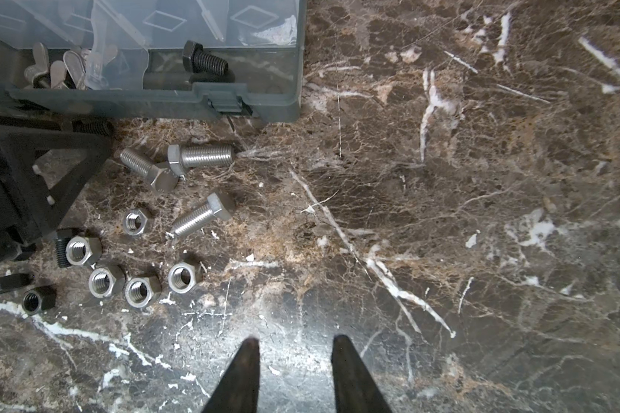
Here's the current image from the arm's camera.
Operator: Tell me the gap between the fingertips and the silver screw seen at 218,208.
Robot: ~4.9 in
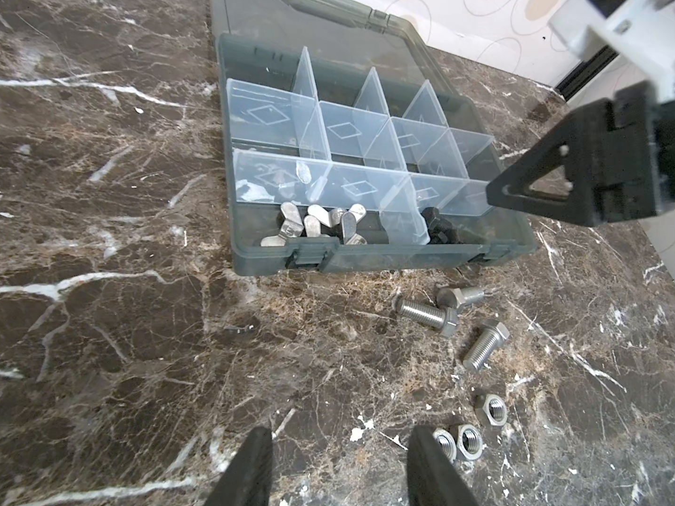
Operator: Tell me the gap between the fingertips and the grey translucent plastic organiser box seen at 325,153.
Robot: ~8.2 in
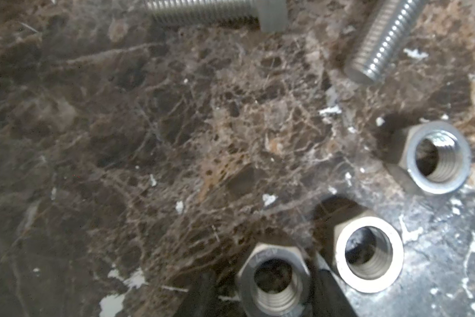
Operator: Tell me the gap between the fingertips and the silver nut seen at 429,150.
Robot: ~3.1 in
